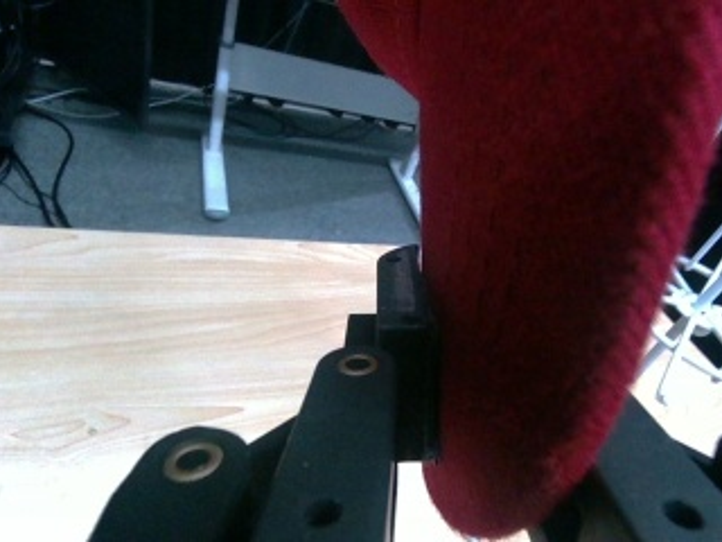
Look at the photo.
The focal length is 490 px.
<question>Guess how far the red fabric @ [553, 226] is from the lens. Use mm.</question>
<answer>51mm from the camera.</answer>
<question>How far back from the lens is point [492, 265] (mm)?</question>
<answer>62mm.</answer>
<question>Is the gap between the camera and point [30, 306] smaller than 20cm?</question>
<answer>Nope</answer>
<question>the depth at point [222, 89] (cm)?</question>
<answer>Roughly 149.5cm.</answer>
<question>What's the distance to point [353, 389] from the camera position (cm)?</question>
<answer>The camera is 6.9cm from point [353, 389].</answer>
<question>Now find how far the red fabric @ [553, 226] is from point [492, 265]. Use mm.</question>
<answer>12mm or so.</answer>
